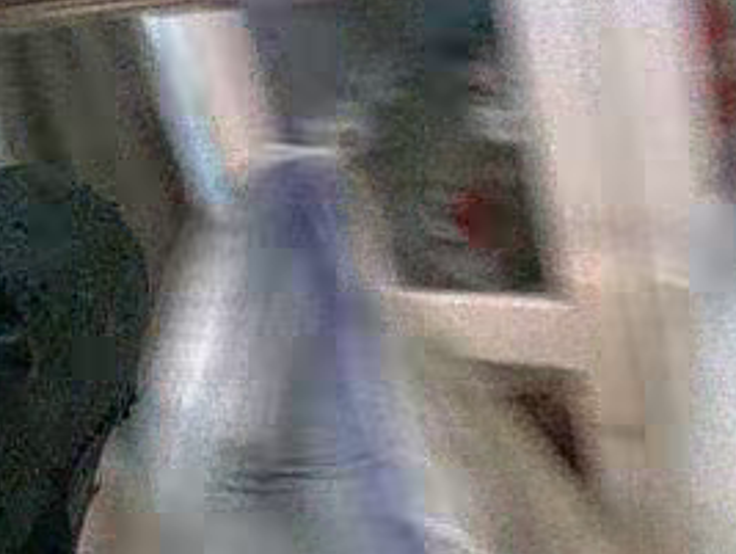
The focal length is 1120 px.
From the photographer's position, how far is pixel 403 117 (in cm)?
95.3

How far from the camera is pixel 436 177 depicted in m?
0.966

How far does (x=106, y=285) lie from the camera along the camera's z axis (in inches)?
3.72

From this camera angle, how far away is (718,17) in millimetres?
745

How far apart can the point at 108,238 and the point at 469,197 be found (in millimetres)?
871

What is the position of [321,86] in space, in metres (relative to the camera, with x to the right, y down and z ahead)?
(-0.040, -0.165, 0.959)

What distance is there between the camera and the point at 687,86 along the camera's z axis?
0.758 m

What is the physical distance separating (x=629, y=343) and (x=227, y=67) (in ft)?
1.285

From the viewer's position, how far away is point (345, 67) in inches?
37.42

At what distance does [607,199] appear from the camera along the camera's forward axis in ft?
2.714

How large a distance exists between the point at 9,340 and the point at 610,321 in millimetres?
828

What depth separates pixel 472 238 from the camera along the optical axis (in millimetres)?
977

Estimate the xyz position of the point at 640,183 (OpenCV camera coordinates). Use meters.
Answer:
(0.200, -0.069, 0.809)

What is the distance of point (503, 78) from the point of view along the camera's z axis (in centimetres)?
87.0

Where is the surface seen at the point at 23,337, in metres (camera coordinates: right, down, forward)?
(-0.024, 0.004, 0.079)
